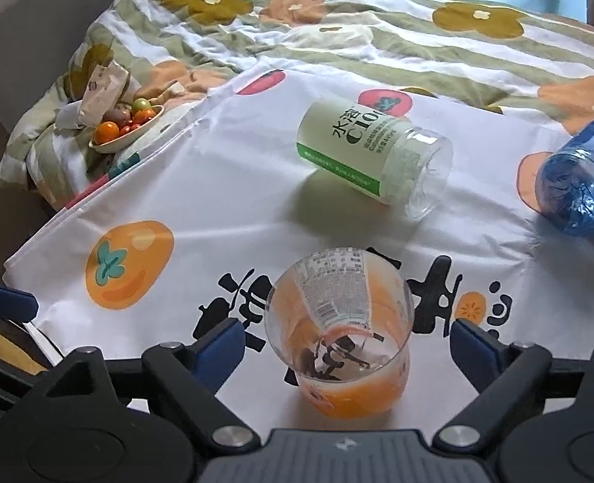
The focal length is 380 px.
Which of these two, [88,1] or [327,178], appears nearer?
[327,178]

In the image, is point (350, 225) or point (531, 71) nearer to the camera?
point (350, 225)

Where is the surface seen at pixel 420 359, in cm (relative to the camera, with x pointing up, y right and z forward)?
(-7.0, 7.1, 21.1)

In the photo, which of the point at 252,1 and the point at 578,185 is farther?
the point at 252,1

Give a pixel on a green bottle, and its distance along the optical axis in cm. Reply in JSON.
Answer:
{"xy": [370, 157], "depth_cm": 25.2}

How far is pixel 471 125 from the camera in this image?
332mm

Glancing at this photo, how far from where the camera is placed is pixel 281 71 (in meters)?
0.47

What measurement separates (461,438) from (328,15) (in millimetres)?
1184

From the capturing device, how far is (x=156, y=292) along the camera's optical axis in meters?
0.28

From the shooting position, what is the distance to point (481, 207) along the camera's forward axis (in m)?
0.27

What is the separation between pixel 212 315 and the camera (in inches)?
10.25

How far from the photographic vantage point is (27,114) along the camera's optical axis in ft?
2.96

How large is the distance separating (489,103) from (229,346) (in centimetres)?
72.9

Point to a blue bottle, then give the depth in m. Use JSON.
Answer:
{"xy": [585, 175], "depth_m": 0.204}

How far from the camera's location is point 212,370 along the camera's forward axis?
116 millimetres

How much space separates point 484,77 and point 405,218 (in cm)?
61.3

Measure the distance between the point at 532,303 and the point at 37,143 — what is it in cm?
117.3

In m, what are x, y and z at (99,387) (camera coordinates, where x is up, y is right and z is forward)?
(-0.032, -0.045, 0.074)

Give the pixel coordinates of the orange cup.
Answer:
[339,334]

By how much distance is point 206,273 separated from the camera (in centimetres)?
28.4
